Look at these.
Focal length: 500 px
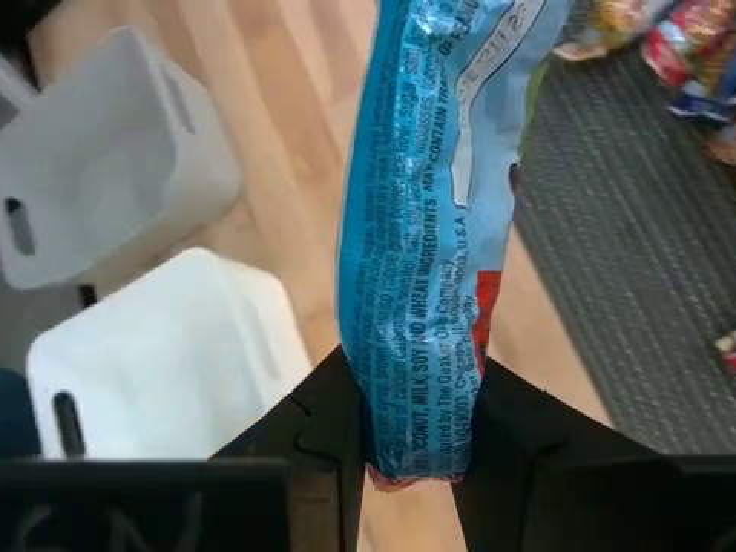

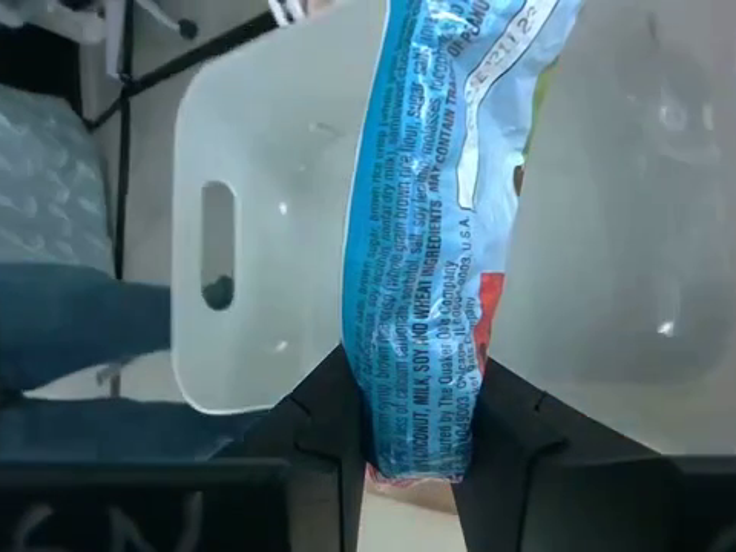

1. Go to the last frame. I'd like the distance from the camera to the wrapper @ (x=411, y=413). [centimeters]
Roughly 8 cm
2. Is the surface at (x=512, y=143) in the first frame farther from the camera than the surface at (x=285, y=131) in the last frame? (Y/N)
N
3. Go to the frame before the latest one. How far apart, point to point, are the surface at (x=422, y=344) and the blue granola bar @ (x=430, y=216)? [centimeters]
Roughly 2 cm
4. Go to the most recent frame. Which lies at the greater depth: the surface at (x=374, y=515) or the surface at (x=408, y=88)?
The surface at (x=374, y=515)
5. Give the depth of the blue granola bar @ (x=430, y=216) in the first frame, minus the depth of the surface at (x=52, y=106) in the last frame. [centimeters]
-187 cm
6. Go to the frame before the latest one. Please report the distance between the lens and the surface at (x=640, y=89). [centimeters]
Roughly 30 cm
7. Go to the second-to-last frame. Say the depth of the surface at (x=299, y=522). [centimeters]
Roughly 4 cm
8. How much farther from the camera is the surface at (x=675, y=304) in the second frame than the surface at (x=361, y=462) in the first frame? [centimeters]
9 cm
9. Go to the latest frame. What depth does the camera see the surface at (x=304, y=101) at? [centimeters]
Roughly 22 cm
